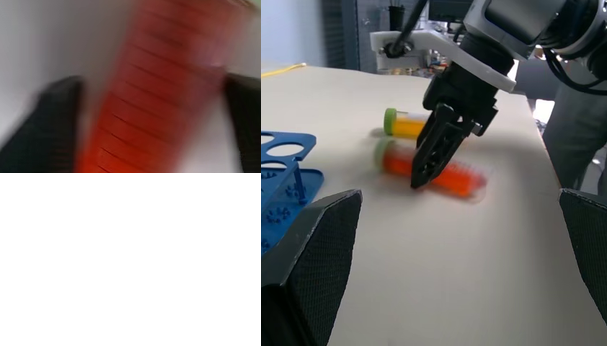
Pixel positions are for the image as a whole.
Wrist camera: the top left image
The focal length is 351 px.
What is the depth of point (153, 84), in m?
0.094
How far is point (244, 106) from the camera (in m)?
0.091
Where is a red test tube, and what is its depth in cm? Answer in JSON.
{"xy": [169, 103], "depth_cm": 9.4}
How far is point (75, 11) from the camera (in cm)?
10.7
